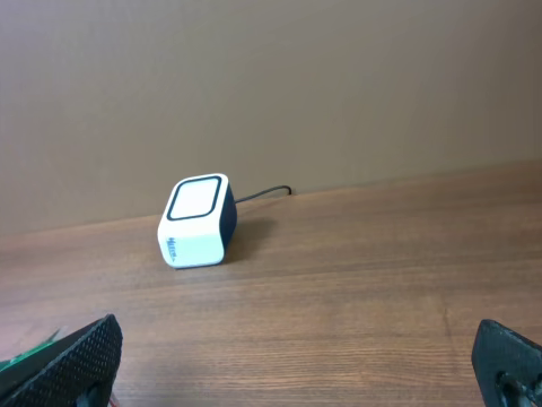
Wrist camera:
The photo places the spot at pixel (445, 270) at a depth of 37.7 centimeters.
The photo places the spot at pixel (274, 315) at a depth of 38.4 centimeters.
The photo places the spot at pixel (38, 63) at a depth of 62.4 centimeters.
